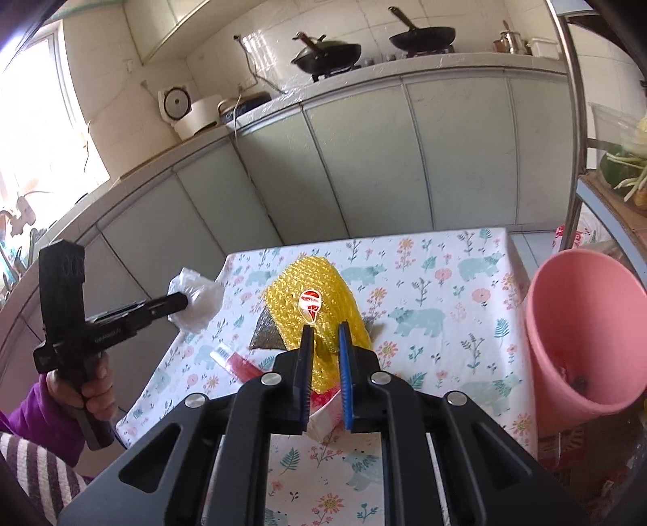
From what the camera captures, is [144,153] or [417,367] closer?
[417,367]

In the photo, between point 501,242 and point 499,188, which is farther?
point 499,188

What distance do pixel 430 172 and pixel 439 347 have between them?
2.722 ft

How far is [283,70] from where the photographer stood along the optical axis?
3.830 feet

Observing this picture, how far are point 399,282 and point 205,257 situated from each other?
0.80 meters

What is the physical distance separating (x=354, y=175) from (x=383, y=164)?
0.435 ft

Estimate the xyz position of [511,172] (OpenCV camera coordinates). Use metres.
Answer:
(0.729, -0.370, 0.722)

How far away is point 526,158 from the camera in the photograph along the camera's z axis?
2.147 ft

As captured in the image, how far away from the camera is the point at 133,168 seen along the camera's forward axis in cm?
59.4

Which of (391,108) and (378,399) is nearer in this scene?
(378,399)

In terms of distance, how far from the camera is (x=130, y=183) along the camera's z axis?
1.880 ft

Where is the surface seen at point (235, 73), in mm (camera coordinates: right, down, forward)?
(-601, -1297, 1222)

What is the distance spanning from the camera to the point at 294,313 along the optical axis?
138 millimetres

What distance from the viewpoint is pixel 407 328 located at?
0.861 feet

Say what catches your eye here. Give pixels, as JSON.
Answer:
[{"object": "pink bin", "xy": [582, 336]}, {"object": "yellow foam fruit net", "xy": [313, 308]}]

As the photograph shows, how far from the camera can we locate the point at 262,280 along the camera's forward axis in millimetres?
430

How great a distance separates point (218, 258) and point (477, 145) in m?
1.10

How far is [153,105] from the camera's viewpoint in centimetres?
102.3
